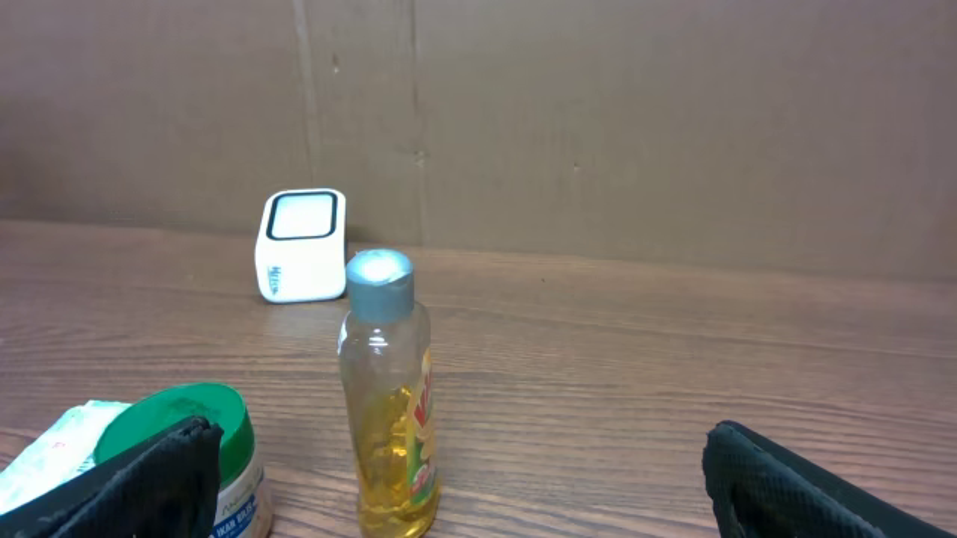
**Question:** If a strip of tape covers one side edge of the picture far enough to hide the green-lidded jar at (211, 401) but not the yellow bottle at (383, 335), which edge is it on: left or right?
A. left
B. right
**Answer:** A

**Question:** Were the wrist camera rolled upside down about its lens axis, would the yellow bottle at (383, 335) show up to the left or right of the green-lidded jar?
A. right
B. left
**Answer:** B

